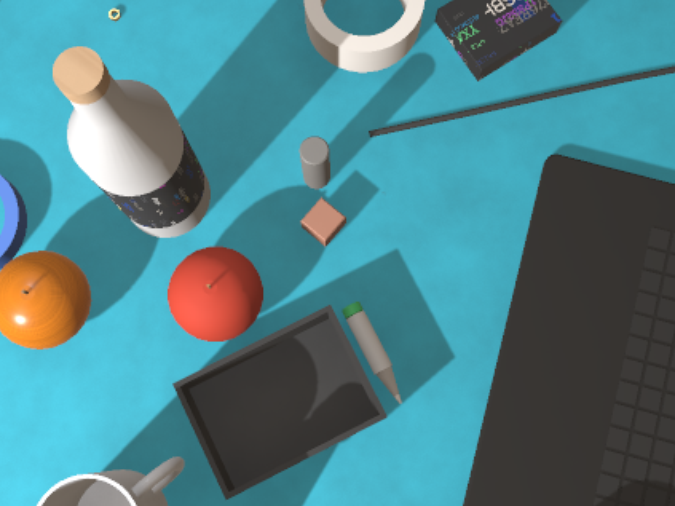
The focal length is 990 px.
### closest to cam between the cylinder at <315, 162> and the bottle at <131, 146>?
The bottle

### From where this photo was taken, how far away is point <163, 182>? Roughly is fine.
28 inches

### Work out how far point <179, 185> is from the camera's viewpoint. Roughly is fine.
29 inches

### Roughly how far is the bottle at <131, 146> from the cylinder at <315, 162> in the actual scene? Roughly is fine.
7 inches

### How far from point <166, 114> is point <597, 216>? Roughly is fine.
15 inches

